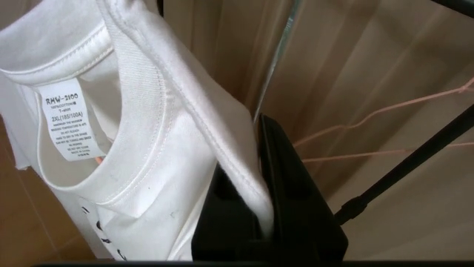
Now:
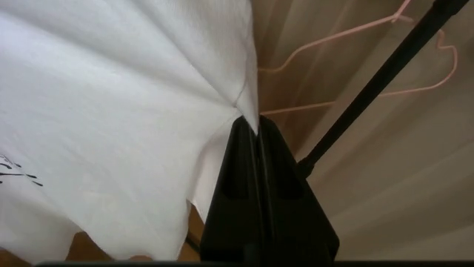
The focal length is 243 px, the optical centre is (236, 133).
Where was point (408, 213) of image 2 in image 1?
out of view
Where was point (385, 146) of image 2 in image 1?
[440, 196]
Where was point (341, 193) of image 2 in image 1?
[387, 238]
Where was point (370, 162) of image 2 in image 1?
[422, 210]
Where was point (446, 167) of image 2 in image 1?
out of view
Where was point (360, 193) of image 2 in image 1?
[409, 241]
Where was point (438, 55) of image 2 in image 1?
out of view
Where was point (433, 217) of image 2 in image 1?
out of view
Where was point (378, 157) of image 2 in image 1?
[431, 206]
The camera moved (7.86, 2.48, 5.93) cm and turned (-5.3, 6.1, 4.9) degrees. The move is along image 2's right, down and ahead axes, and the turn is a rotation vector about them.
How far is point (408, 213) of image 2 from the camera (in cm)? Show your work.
In image 1: out of view, so can't triangulate
Depth ≈ 64.7 cm
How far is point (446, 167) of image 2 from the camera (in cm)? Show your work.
In image 1: out of view, so can't triangulate
Depth ≈ 51.7 cm
